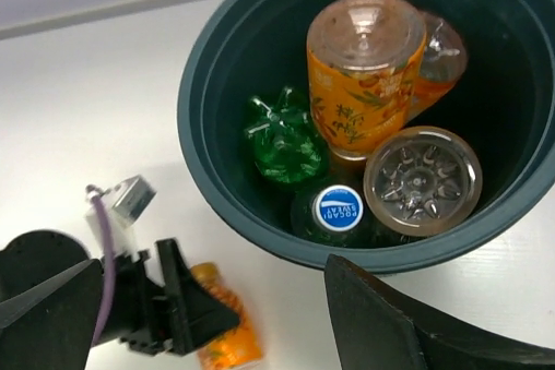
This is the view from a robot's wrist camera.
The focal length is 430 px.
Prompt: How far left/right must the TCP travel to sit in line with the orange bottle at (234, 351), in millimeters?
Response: right: 11 mm

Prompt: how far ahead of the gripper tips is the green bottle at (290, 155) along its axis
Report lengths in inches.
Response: 5.6 in

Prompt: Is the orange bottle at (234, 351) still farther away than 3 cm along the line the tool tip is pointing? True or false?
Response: true

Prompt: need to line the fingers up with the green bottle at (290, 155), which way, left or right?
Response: right

